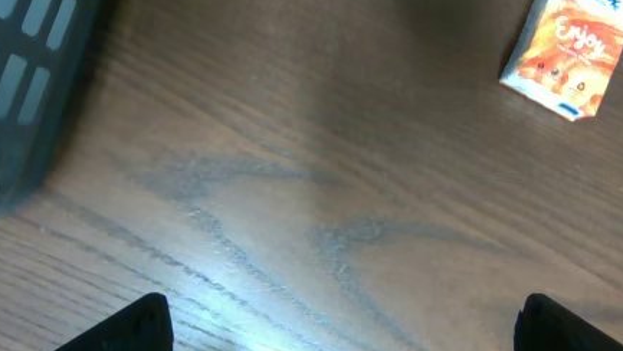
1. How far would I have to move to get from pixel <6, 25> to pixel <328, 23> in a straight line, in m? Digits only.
0.157
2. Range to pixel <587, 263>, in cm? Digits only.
26.3
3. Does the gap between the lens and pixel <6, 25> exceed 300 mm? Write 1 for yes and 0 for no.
0
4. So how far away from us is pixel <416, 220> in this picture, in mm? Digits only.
264
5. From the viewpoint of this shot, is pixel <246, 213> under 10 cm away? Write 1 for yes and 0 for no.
0
